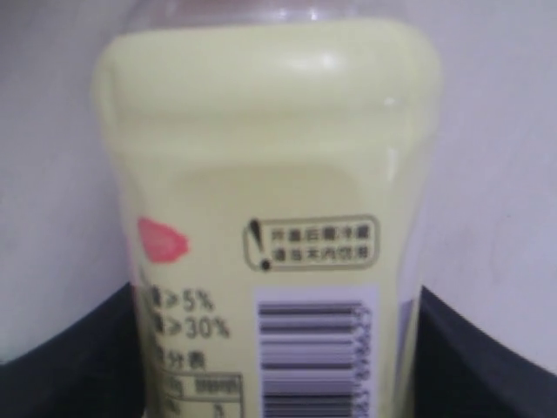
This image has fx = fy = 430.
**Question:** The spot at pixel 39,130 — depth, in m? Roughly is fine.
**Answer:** Estimated at 0.12m.

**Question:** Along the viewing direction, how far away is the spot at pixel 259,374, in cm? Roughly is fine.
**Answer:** About 7cm from the camera.

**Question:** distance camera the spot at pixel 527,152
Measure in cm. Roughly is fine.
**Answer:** Approximately 12cm.

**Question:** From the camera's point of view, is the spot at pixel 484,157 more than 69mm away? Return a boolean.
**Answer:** true

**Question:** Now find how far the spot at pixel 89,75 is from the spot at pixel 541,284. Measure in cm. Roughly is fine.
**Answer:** That's roughly 15cm.

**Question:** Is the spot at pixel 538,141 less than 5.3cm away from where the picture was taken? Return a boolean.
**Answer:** false

